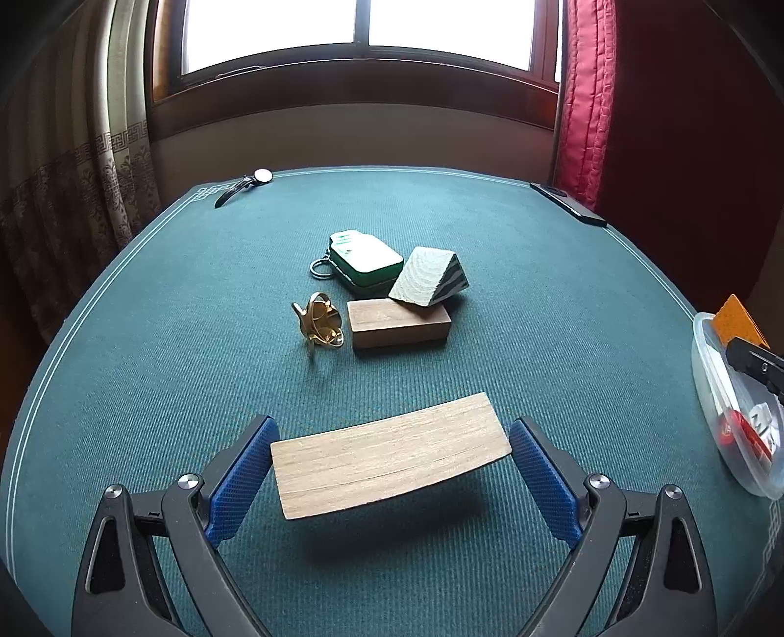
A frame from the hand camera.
(1) Estimate the actual length of the brown wooden block. Use cm.
Solution: approximately 6.0 cm
(2) Quick check: width of the brown wooden block in cm?
Solution: approximately 2.6 cm
(3) Estimate the distance that separates the light wooden plank seen at x=387, y=458 and the brown wooden block seen at x=397, y=324. Use cm.
Solution: approximately 8.9 cm
(4) Report the point-to-point distance between the green table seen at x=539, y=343 and the white-and-green striped wedge seen at x=427, y=280. Use cm.
Solution: approximately 8.9 cm
(5) Which is closer: the wristwatch, the green table?
Solution: the green table
